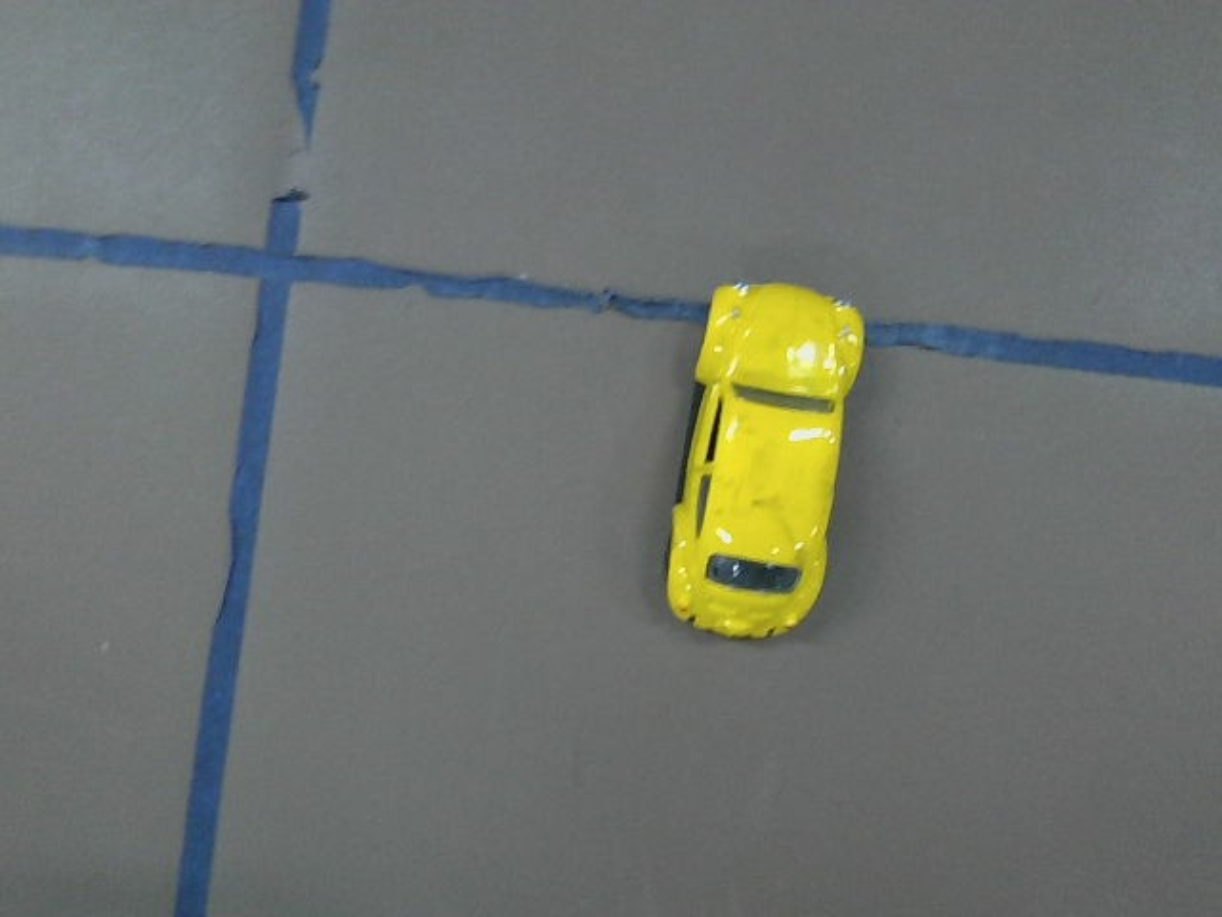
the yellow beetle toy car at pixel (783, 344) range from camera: 26 cm.
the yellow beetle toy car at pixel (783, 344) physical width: 4 cm.
